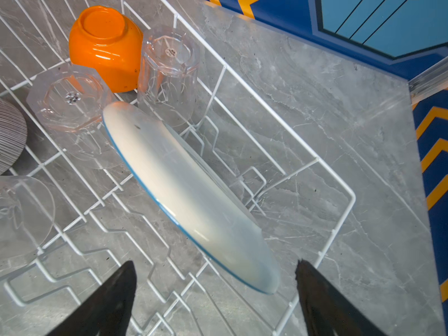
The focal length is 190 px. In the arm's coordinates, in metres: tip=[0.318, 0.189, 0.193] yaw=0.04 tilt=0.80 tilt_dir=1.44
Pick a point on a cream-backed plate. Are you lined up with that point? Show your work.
Cream-backed plate: at (195, 198)
Going straight down, the gripper lands at: (213, 270)
Gap right in the picture ≈ -0.011 m
Gap up in the picture ≈ 0.031 m
Picture right, in the arm's axes = (cos(yaw), sin(yaw)) = (cos(0.04), sin(0.04)) = (0.999, 0.040)
Picture up, in the arm's axes = (-sin(yaw), cos(yaw)) = (-0.040, 0.999)
Move = gap right · picture right + gap up · picture up = -0.011 · (0.999, 0.040) + 0.031 · (-0.040, 0.999) = (-0.012, 0.031) m
New position = tip + move = (0.318, 0.189) + (-0.012, 0.031) = (0.306, 0.220) m
Length of the move = √((-0.012)² + 0.031²) = 0.033 m
Lined up (within 0.02 m)? 0.033 ≥ 0.02, so no
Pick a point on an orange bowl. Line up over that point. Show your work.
Orange bowl: at (105, 36)
Going straight down, the gripper lands at: (213, 270)
Gap right in the picture ≈ -0.122 m
Gap up in the picture ≈ 0.237 m
Picture right, in the arm's axes = (cos(yaw), sin(yaw)) = (cos(0.04), sin(0.04)) = (0.999, 0.040)
Picture up, in the arm's axes = (-sin(yaw), cos(yaw)) = (-0.040, 0.999)
Move = gap right · picture right + gap up · picture up = -0.122 · (0.999, 0.040) + 0.237 · (-0.040, 0.999) = (-0.131, 0.232) m
New position = tip + move = (0.318, 0.189) + (-0.131, 0.232) = (0.187, 0.421) m
Length of the move = √((-0.131)² + 0.232²) = 0.266 m
Lined up already (within 0.02 m)? 0.266 ≥ 0.02, so no
